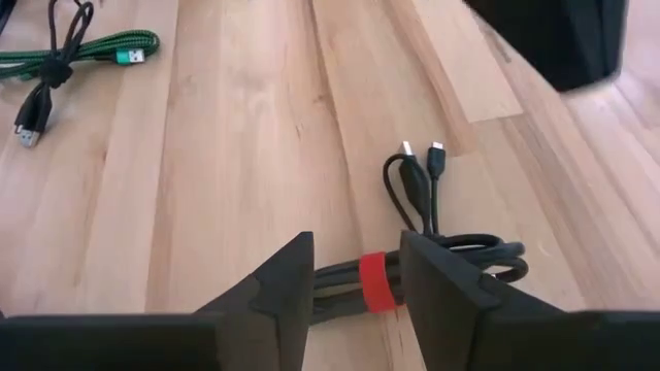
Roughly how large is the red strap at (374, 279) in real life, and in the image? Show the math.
Real size ≈ 3.0 cm
Edges: (369, 253), (382, 312)
Apparent size = sqrt((382 - 369)^2 + (312 - 253)^2) = 60 px
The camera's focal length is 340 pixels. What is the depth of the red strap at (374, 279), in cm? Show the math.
Distance = focal length * real size / apparent size = 340 * 3.0 / 60 = 17.0 cm
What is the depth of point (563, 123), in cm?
23.4
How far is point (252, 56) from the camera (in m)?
0.301
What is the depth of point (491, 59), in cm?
27.0
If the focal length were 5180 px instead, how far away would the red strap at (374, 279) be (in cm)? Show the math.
Distance = focal length * real size / apparent size = 5180 * 3.0 / 60 = 259.0 cm
